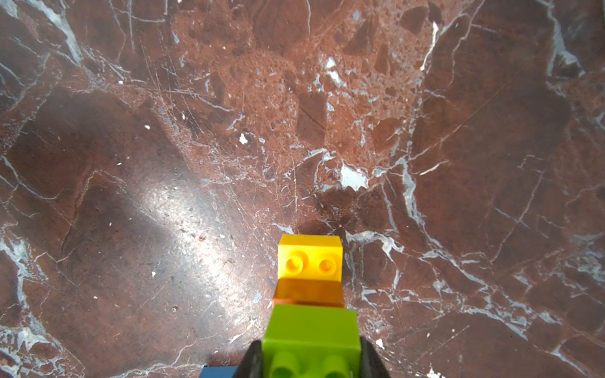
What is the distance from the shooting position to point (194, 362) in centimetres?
20.3

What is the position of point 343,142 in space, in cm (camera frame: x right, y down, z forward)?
(2.8, -2.9, 17.9)

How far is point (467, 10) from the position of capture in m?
0.166

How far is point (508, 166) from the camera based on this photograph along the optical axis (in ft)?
0.579

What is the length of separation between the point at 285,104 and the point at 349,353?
141mm

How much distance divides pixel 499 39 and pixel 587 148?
0.299 ft

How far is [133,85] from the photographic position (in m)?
0.180

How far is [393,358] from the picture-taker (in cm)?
19.7

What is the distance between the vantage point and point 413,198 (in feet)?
0.596

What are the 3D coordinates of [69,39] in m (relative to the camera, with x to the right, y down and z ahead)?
(-0.150, -0.090, 0.179)

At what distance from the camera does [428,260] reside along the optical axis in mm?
187

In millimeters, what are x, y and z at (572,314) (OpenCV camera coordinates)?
(199, 87, 187)

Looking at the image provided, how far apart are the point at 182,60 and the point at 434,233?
0.201m

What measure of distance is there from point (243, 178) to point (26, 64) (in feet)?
0.515

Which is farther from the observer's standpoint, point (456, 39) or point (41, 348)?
point (41, 348)

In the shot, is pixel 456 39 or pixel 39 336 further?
pixel 39 336

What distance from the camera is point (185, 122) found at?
7.16 inches

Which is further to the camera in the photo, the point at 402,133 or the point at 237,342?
the point at 237,342

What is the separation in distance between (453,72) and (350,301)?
0.161 metres

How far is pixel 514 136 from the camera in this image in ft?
0.571

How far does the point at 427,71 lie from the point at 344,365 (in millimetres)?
166
